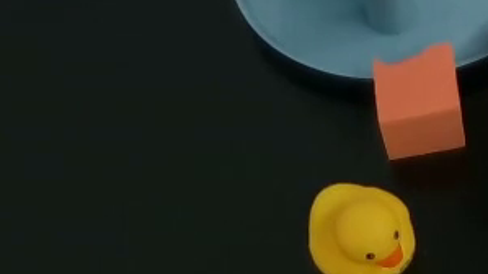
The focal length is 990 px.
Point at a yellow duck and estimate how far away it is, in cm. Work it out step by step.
Position in the image: (359, 229)
Edge pixels: (309, 236), (413, 236)
Apparent size = 413 − 309 = 104 px
Actual size ≈ 5.0 cm
Depth = focal length × actual size ÷ apparent size = 990 × 5.0 ÷ 104 = 47.6 cm
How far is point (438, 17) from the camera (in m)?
0.537
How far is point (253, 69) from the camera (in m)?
0.560
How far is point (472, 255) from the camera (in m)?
0.470
